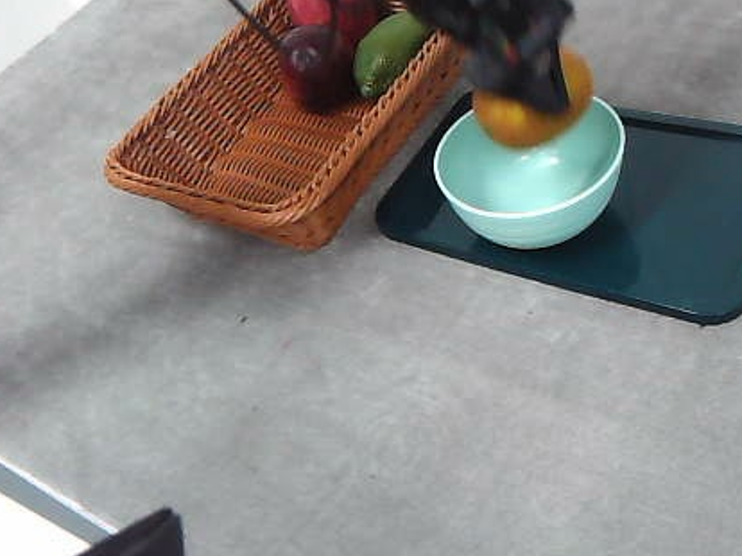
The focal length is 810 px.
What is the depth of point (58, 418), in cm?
53.1
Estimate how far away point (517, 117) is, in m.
0.477
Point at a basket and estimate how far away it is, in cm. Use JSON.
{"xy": [226, 147], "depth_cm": 65.4}
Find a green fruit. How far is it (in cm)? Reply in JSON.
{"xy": [398, 36], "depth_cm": 61.0}
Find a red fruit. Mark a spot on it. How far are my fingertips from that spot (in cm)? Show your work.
Where the fingertips would meet: pixel (485, 532), depth ≈ 12.3 cm
Red fruit: pixel (314, 58), depth ≈ 61.5 cm
Ahead = object depth - fingertip depth = 61.5 - 12.3 = 49.2 cm
Right of the fingertips ≈ -12.5 cm
Down from the fingertips ≈ -24.2 cm
Total distance = √(ahead² + right² + down²) = √(49.2² + (-12.5)² + (-24.2)²) = 56.2 cm
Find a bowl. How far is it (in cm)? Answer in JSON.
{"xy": [522, 198], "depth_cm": 54.4}
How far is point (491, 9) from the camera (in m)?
0.411
